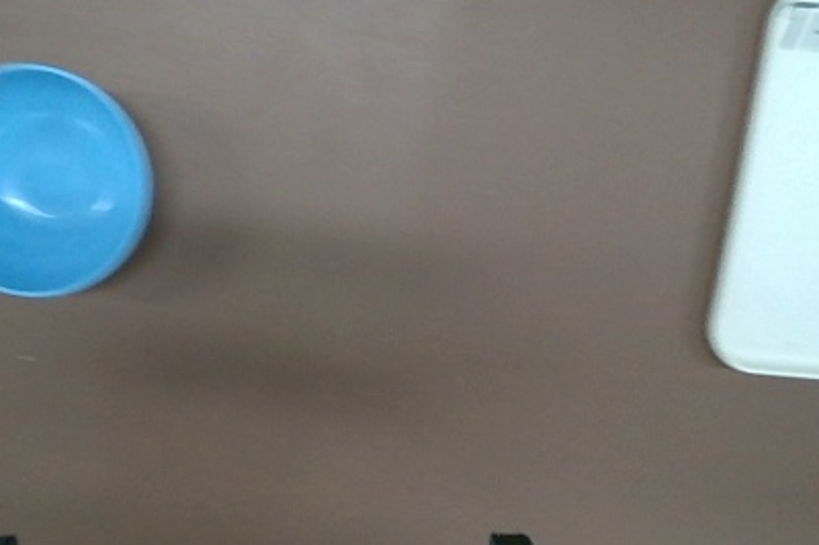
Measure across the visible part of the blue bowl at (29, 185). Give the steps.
Physical size ≈ 13.7 cm
Edges: (29, 64), (29, 296)
Size in pixels = 296 - 64 = 232 px
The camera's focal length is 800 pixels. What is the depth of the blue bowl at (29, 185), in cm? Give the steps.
Depth = focal length · physical size / size in pixels = 800 · 13.7 / 232 = 47.2 cm
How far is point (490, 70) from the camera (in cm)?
50.8
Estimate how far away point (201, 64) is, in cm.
49.9
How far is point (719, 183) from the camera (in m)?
0.527
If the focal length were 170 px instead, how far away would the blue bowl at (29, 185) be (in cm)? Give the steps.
Depth = focal length · physical size / size in pixels = 170 · 13.7 / 232 = 10.0 cm
